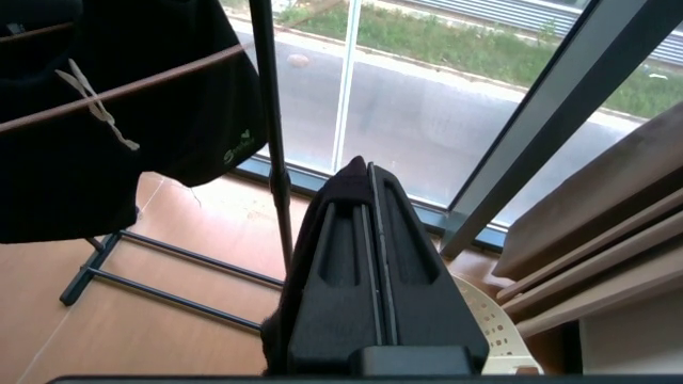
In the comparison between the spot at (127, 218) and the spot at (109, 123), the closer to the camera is the spot at (109, 123).
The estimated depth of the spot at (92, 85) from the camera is 45.0 cm.
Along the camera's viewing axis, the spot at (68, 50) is 42.3 cm out.
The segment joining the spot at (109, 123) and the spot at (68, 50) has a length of 10.3 cm.
